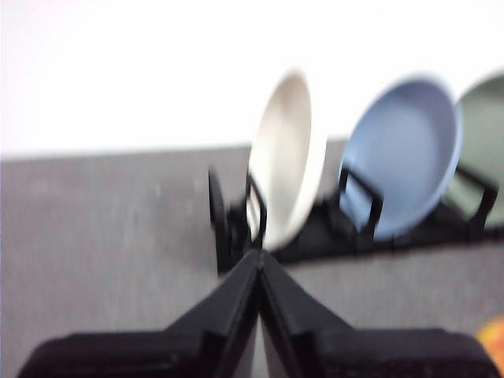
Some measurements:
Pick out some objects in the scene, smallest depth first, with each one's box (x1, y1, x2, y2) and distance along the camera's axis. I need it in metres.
- white plate: [247, 73, 327, 250]; 0.444 m
- black dish rack: [209, 164, 504, 272]; 0.451 m
- blue plate: [340, 80, 462, 240]; 0.452 m
- green plate: [443, 75, 504, 228]; 0.508 m

